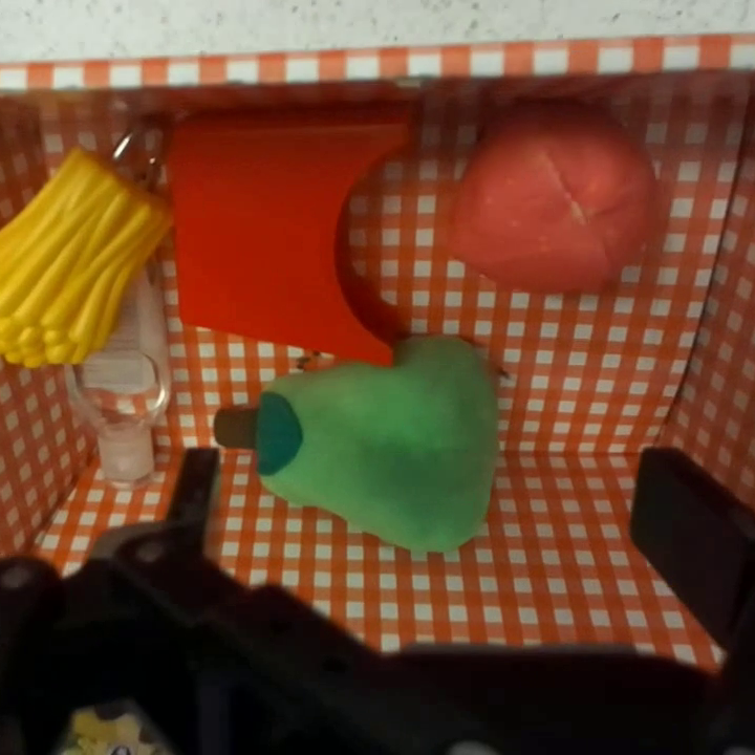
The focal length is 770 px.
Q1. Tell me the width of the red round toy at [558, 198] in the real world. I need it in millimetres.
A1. About 46 mm

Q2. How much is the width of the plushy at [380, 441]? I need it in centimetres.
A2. About 7.7 cm

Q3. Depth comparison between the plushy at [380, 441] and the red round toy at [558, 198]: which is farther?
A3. The plushy

